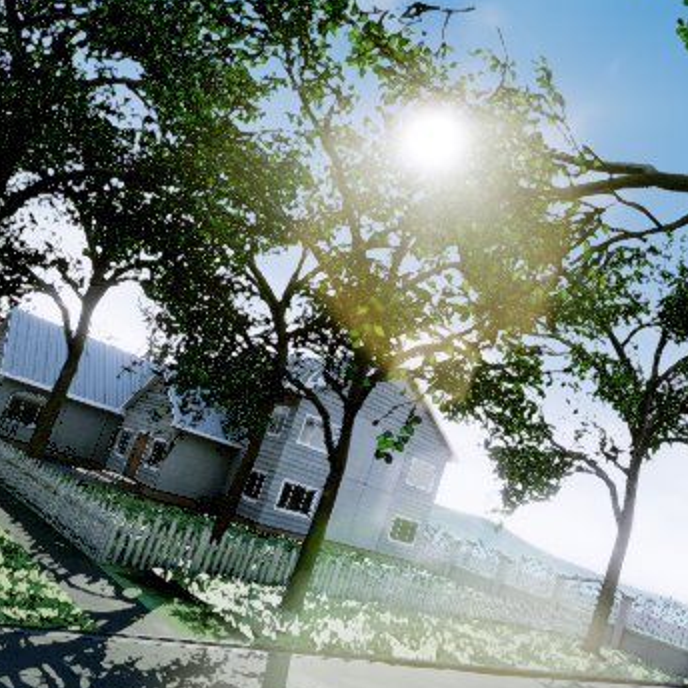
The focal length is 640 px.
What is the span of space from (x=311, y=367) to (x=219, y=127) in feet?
67.0

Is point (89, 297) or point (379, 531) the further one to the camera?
point (379, 531)

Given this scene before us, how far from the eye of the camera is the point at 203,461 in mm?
29695

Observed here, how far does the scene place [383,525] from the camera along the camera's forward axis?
3109 centimetres

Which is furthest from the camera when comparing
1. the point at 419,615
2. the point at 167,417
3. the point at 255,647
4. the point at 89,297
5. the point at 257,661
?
the point at 167,417

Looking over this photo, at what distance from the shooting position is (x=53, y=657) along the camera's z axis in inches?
300

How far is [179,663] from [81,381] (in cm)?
2879

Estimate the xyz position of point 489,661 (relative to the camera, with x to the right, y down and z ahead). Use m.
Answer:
(3.47, 7.62, 14.19)

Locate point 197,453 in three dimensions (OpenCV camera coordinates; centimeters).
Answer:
(-640, 507, 2952)

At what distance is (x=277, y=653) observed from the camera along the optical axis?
10.4 metres

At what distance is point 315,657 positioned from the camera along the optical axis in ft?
35.5

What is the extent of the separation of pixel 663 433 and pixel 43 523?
2240 centimetres

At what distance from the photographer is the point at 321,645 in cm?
1134

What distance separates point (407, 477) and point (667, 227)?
2481cm

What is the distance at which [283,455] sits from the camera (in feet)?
90.8

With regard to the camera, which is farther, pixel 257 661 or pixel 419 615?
pixel 419 615

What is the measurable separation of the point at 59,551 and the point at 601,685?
46.1ft

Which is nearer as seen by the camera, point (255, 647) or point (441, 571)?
point (255, 647)

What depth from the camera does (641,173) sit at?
9.42 m

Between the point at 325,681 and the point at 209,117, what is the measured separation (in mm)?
10322

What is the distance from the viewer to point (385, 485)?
31.1 metres

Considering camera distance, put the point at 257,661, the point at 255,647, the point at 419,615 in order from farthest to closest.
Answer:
the point at 419,615 → the point at 255,647 → the point at 257,661

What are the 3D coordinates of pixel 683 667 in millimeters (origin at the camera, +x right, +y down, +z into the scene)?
(13253, 12635, 22095)
